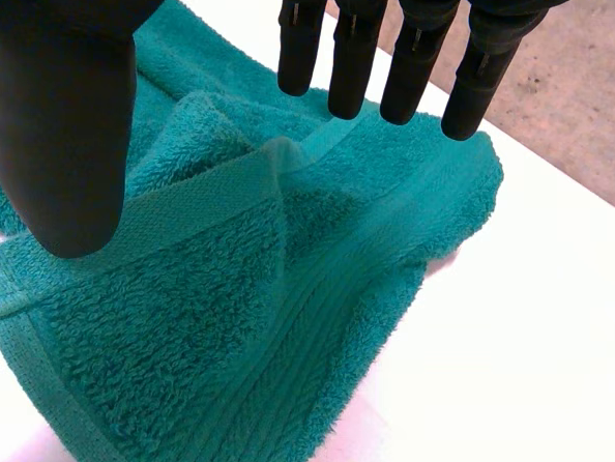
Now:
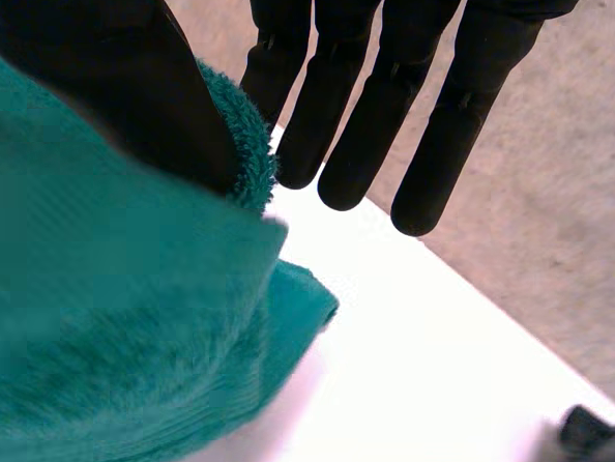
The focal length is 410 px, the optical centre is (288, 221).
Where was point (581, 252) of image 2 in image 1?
out of view
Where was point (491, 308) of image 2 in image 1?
[610, 210]
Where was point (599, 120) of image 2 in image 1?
out of view
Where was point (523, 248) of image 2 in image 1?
out of view
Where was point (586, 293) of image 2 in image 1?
out of view
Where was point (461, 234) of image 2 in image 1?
[570, 128]
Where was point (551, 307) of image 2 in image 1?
out of view
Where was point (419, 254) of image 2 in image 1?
[520, 153]
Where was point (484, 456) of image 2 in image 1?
out of view
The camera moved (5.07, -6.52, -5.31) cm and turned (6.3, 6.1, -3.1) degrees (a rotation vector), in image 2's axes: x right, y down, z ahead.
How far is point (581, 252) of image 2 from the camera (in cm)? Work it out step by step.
Match in image 1: out of view, so can't triangulate
Estimated depth: about 57.0 cm
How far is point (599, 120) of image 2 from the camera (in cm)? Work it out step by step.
Match in image 1: out of view, so can't triangulate
Estimated depth: about 52.5 cm
